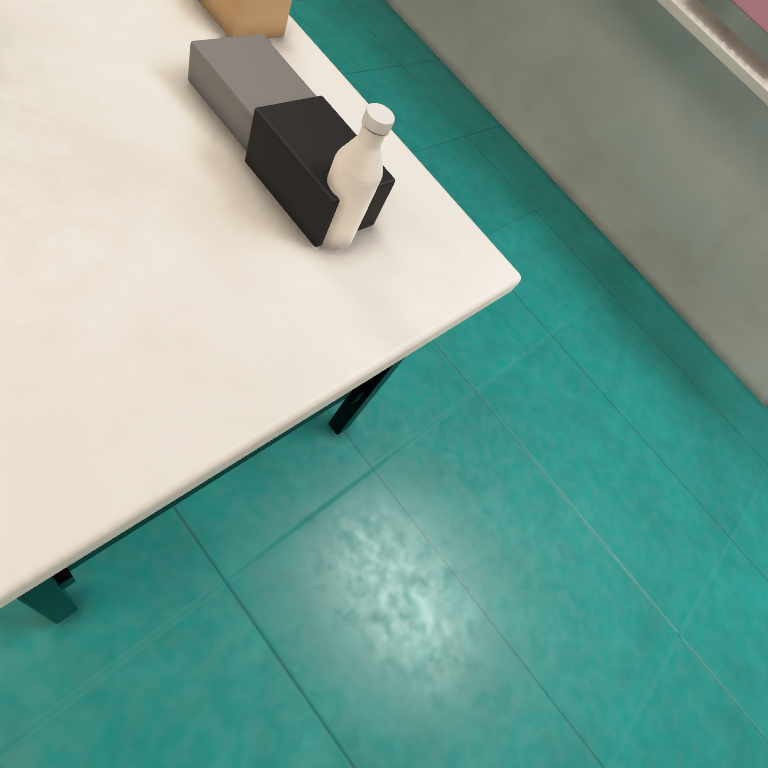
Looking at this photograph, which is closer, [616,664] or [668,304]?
[616,664]

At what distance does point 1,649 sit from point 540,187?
8.587 feet

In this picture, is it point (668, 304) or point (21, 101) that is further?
point (668, 304)

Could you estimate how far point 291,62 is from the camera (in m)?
1.01

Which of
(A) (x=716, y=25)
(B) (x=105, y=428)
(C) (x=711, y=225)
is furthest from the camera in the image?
(C) (x=711, y=225)

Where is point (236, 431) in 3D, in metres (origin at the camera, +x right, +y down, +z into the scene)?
(-0.176, 0.057, 0.636)

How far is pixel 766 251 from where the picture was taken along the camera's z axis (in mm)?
2164

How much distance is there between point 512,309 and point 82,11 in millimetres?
1619

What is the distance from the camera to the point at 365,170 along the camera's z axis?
2.314 ft

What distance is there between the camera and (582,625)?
5.159 feet

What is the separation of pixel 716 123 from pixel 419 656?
2.23 m

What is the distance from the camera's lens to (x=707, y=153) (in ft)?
7.07

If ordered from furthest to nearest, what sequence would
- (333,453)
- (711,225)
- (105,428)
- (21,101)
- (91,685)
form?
1. (711,225)
2. (333,453)
3. (91,685)
4. (21,101)
5. (105,428)

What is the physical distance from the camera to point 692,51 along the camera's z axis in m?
2.04

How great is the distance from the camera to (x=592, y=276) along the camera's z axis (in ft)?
7.89

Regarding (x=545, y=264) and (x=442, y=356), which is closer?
(x=442, y=356)

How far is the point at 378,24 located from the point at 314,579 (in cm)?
271.8

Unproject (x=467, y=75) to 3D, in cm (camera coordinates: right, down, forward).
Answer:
(42.9, -158.4, 272.9)

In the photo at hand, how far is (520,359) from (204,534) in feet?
4.13

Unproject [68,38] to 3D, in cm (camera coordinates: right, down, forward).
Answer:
(-49.0, -53.7, 82.7)

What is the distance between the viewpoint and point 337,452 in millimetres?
1536

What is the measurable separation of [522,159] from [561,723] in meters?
2.37

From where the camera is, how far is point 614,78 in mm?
2267
